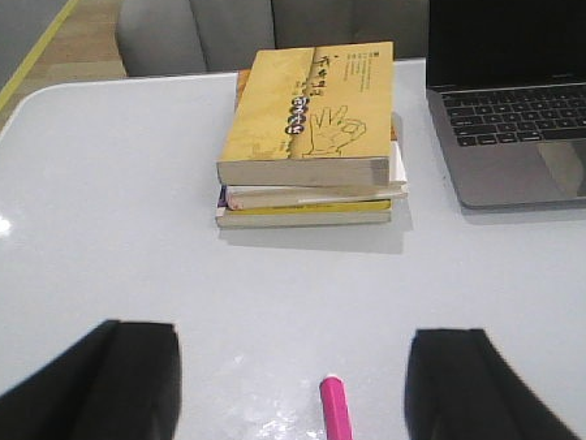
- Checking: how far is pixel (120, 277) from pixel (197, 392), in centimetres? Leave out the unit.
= 13.9
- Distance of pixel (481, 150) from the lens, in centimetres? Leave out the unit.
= 60.8
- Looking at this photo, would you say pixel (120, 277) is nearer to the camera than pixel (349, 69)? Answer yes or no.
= yes
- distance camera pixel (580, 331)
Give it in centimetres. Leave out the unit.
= 44.7
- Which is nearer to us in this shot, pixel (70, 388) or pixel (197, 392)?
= pixel (70, 388)
